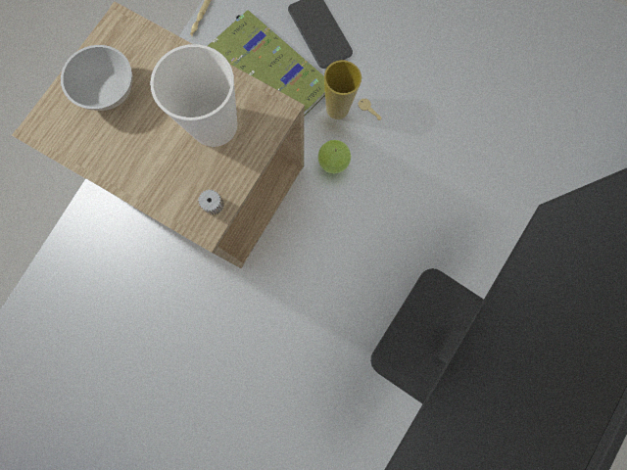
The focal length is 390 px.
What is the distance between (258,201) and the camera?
2.439 feet

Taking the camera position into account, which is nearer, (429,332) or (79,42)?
(429,332)

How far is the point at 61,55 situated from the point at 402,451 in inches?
83.04

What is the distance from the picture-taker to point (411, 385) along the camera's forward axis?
0.693 m

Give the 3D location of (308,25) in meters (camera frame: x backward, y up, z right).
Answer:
(-0.813, 0.433, -0.011)

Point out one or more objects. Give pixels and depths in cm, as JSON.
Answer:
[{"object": "cup", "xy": [341, 82], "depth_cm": 74.2}, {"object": "phone", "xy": [320, 31], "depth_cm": 81.1}, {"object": "gear", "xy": [211, 202], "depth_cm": 48.3}, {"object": "bowl", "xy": [97, 77], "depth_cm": 53.0}]

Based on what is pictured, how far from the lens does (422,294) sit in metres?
0.721

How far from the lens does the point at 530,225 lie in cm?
62.8

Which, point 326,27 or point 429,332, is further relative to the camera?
point 326,27

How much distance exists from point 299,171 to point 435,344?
0.406m

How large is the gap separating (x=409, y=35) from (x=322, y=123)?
27.0 cm

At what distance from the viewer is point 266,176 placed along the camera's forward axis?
0.752 metres

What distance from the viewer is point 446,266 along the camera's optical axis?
2.430 feet

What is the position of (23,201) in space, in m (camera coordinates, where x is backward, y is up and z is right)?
(-1.674, 0.144, -1.240)

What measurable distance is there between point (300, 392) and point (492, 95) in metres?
0.695

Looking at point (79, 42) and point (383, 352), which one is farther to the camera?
point (79, 42)

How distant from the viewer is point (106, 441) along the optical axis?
0.675 m

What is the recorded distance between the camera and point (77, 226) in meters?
0.738
